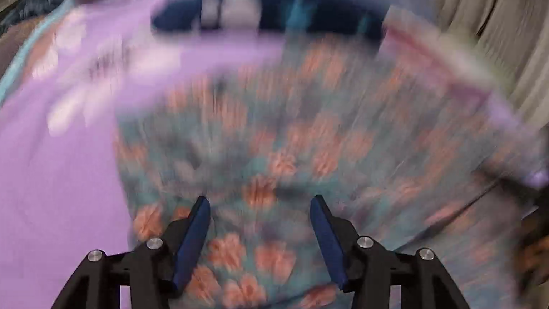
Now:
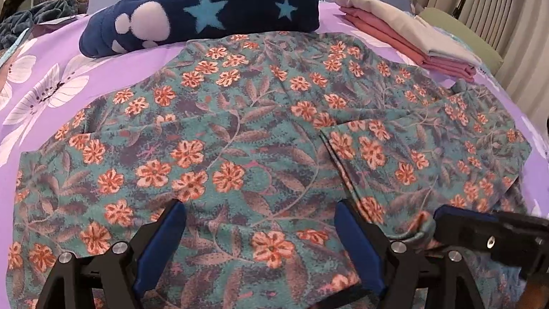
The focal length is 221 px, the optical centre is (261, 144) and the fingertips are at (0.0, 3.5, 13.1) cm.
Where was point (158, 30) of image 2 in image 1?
[250, 15]
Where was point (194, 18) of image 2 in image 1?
[287, 14]
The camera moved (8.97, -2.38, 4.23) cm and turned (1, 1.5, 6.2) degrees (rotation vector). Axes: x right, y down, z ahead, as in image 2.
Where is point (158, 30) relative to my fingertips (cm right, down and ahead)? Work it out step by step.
Match in image 1: (250, 15)
Lens distortion: too large to triangulate
Depth by eye ≈ 23.3 cm
Right of the camera ≈ -13.3 cm
Down from the camera ≈ -14.7 cm
From the fingertips = (right, down, depth) − fingertips = (-13.3, -14.7, 23.3) − (0.0, 3.5, 13.1) = (-13.3, -18.2, 10.2) cm
If I closed now, would that point be between the fingertips? no
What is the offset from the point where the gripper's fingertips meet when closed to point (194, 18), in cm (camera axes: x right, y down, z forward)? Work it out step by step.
Match in image 1: (287, 14)
Lens distortion: too large to triangulate
Depth by eye ≈ 22.6 cm
Right of the camera ≈ -8.1 cm
Down from the camera ≈ -15.2 cm
From the fingertips = (right, down, depth) − fingertips = (-8.1, -15.2, 22.6) − (0.0, 3.5, 13.1) = (-8.1, -18.7, 9.5) cm
If I closed now, would that point be between the fingertips? no
